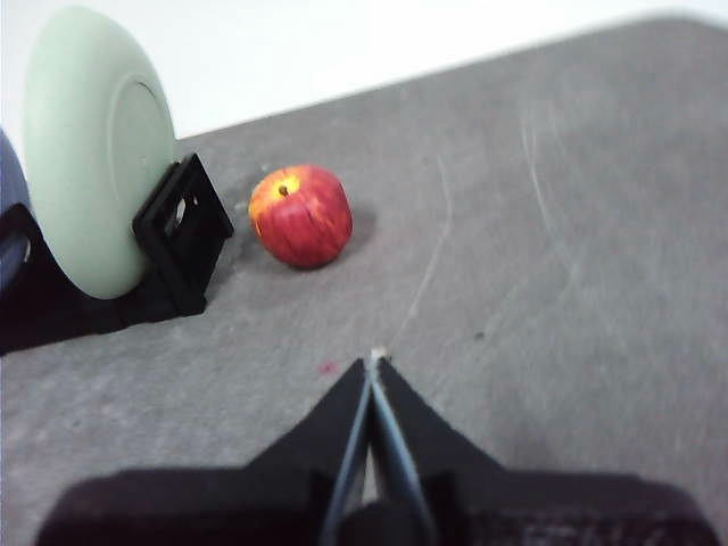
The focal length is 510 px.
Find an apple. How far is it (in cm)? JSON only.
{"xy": [302, 215], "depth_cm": 34.5}
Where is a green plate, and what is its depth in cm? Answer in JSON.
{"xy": [97, 148], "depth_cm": 30.2}
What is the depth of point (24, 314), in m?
0.42
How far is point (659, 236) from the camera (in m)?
0.32
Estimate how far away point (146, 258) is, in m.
0.36
